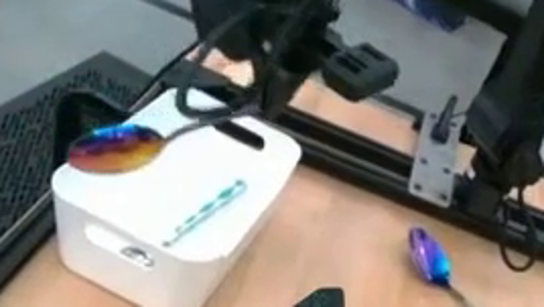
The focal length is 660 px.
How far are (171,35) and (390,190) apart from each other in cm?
200.1

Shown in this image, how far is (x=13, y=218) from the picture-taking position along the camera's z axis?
0.948 metres

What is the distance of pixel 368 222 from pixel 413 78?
85.34 inches

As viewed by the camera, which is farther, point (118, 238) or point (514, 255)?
point (514, 255)

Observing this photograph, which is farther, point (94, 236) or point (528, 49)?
point (528, 49)

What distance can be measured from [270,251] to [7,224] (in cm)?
46.2

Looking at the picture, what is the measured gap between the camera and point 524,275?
2.251 ft

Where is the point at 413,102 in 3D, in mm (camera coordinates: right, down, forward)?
(572, -204, 2606)

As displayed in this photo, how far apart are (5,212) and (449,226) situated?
0.596 m

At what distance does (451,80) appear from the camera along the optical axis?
2.850m

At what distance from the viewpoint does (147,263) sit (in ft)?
1.657

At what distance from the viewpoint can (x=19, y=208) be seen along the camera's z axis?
0.967 m

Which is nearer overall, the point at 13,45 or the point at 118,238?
the point at 118,238

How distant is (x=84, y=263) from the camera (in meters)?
0.537

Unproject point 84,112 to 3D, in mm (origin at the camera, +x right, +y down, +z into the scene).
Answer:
(-180, -39, 704)

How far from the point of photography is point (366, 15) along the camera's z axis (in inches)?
123.13

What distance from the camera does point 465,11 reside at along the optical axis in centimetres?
98.4

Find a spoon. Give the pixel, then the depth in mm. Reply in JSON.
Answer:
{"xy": [141, 143], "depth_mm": 507}
